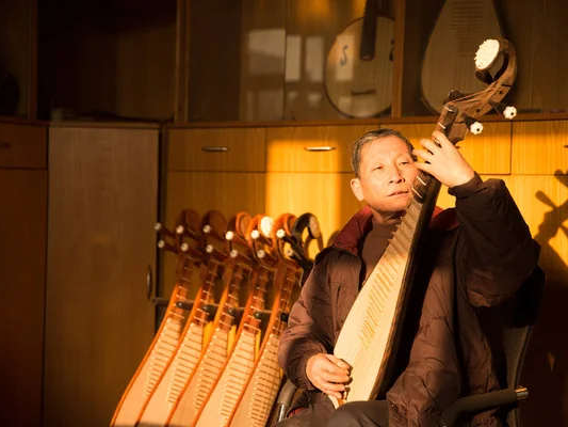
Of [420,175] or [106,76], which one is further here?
[106,76]

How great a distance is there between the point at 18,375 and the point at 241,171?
1.27 m

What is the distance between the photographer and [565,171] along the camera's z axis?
253 cm

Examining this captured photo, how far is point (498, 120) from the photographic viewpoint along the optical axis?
8.68 feet

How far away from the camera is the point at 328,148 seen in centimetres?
302

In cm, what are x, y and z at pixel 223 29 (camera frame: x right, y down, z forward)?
(-25, -76, 348)

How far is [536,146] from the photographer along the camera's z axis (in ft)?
8.48

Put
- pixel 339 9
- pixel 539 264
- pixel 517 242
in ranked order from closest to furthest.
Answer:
1. pixel 517 242
2. pixel 539 264
3. pixel 339 9

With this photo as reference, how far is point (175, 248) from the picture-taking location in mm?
3199

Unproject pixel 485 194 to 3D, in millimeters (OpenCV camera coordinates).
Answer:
(402, -37, 1668)

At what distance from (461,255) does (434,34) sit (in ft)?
4.09

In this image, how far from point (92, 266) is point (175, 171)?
1.76 feet

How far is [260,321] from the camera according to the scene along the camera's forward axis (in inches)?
118

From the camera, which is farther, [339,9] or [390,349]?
[339,9]

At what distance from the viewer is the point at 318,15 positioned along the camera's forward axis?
3229 mm

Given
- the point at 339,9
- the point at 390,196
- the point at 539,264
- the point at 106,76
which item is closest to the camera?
the point at 390,196

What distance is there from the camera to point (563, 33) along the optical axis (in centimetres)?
272

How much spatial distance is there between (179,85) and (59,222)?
2.52ft

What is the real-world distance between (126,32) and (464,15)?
78.3 inches

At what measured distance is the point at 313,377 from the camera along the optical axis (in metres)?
2.02

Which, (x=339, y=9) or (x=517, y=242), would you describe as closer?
(x=517, y=242)

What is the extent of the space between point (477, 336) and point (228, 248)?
1343 mm

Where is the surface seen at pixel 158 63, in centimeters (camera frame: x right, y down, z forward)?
(-63, -75, 422)
